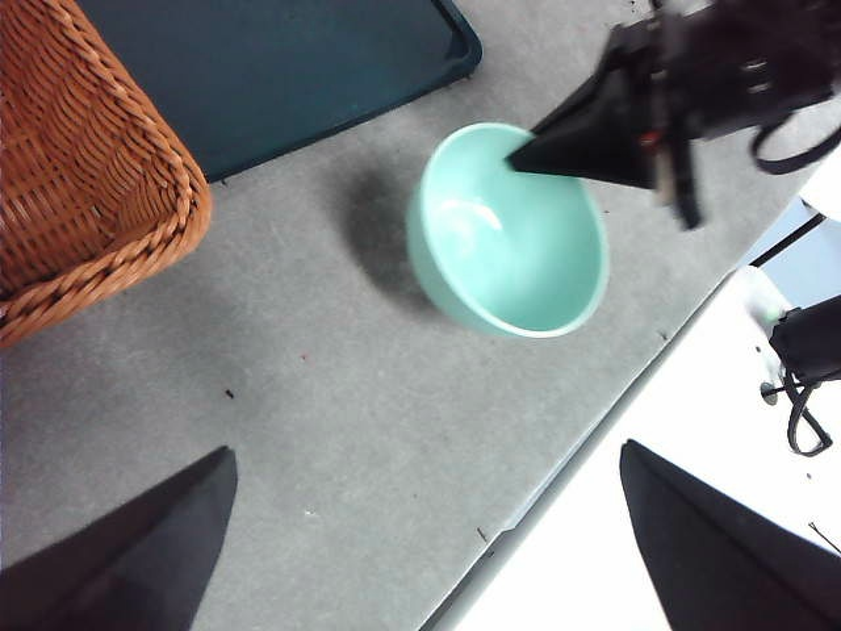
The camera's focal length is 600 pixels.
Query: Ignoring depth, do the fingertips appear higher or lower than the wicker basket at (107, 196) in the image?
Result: lower
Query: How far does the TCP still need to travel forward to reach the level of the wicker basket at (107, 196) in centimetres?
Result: 18.7
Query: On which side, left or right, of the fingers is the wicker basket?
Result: left
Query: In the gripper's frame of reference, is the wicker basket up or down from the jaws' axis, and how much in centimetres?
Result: up by 2.4
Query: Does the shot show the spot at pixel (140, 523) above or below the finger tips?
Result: below
